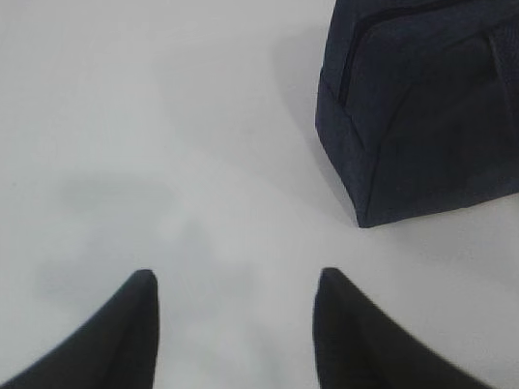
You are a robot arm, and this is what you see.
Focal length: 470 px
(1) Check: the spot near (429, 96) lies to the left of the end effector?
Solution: No
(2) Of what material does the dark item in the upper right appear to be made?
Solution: Fabric
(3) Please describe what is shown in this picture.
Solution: A dark navy fabric item lies on a smooth white surface at the upper right, with two dark gripper fingers visible at the bottom edge.
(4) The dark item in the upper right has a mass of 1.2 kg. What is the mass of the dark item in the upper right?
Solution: 1.2 kg
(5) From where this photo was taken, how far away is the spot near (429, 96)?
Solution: 0.231 meters
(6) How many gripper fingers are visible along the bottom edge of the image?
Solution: Two gripper fingers
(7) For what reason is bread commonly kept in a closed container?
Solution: Bread is commonly kept in a closed container to prevent it from drying out.
